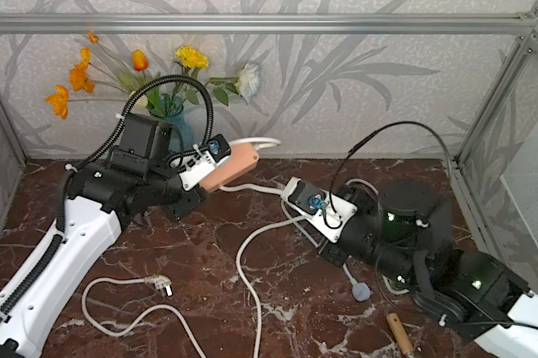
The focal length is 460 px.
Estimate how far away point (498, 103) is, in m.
1.099
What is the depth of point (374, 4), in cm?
95.4
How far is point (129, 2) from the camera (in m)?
0.945
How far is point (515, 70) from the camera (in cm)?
103.1
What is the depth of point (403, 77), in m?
1.094
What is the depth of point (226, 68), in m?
1.069
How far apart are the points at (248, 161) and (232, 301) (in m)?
0.336
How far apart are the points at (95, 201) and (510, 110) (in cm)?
101.5
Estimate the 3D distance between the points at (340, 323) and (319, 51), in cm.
59.4
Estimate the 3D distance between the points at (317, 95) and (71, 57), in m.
0.582
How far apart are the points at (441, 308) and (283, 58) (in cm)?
73.2
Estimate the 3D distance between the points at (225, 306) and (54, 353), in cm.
34.8
